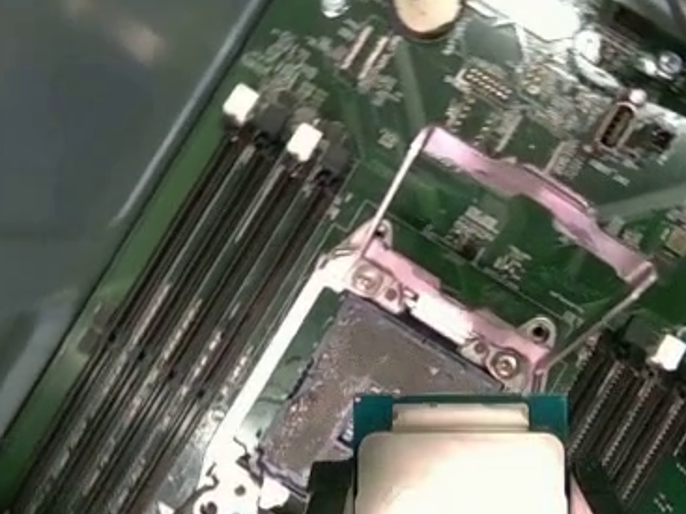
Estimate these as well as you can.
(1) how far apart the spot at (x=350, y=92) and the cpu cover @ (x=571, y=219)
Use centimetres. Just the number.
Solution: 7.5
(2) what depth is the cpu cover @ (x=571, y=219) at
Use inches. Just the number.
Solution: 8.4
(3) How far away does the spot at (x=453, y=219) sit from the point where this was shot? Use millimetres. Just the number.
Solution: 216
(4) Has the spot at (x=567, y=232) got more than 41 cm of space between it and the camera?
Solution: no
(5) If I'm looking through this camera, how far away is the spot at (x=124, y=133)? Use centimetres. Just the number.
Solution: 19.0
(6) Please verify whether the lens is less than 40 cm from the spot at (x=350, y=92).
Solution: yes
